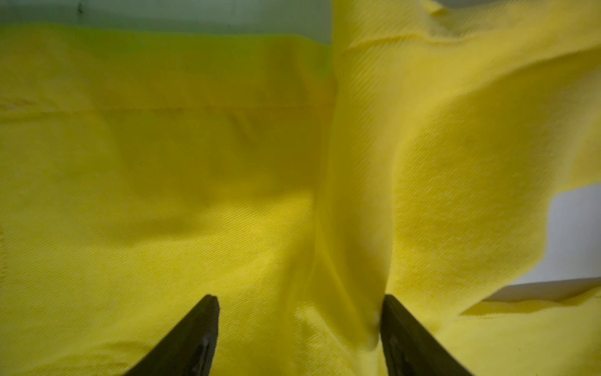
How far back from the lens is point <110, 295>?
Looks like 12 cm.

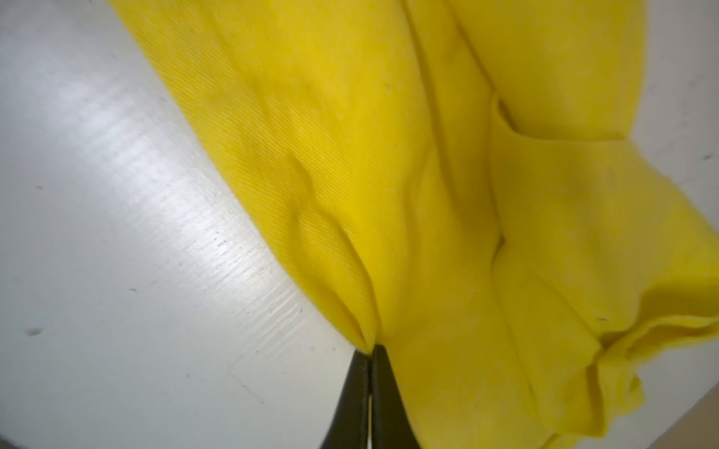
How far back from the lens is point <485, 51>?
Looks like 11 cm.

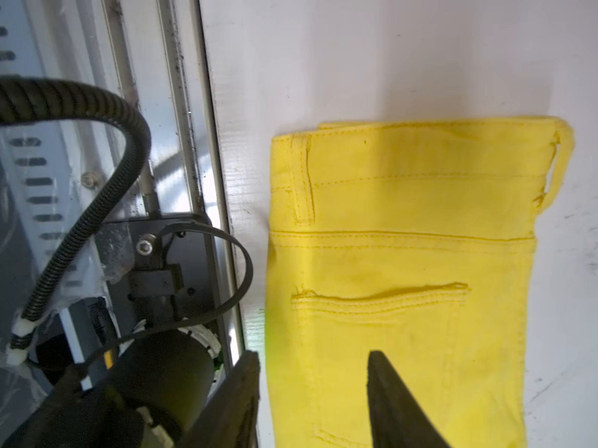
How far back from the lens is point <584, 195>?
Looks like 18 cm.

